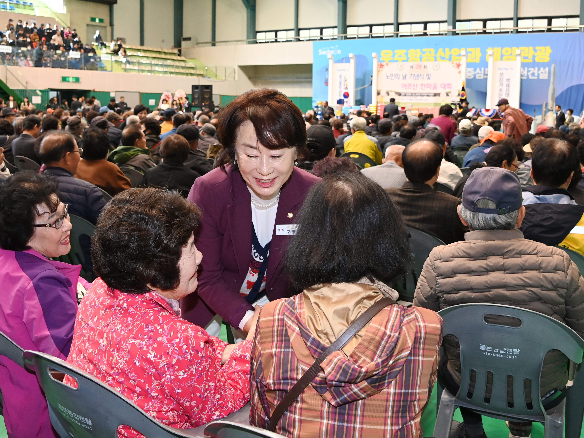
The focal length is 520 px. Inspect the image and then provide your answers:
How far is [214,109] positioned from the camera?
17.9 m

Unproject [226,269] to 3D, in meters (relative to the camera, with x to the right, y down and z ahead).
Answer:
(-0.24, 0.18, 1.91)

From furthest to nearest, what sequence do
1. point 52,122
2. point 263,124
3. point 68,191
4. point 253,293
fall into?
point 52,122
point 68,191
point 253,293
point 263,124

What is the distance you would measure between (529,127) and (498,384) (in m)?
9.74

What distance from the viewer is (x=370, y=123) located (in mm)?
9943

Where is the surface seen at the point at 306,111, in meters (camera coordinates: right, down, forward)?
(0.62, -4.70, 22.95)

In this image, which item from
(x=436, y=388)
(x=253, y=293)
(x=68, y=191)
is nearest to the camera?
(x=253, y=293)

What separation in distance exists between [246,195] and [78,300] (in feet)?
3.36

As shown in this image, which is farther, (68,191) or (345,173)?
(68,191)

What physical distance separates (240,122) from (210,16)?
2788 cm

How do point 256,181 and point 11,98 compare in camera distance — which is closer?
point 256,181

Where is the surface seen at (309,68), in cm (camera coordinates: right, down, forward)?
(84, -702, 2455)

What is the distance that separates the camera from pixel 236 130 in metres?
1.67

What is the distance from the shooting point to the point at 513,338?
161 centimetres

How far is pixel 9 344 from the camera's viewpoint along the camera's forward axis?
1457mm

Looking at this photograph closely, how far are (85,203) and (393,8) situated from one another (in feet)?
69.7

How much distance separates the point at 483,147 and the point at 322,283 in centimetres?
478

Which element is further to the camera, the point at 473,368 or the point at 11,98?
the point at 11,98

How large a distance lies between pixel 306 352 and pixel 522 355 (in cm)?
88

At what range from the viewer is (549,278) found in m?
1.74

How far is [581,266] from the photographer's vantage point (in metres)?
2.38

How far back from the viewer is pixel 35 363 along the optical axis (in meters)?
1.27

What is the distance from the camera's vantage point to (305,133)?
1716mm
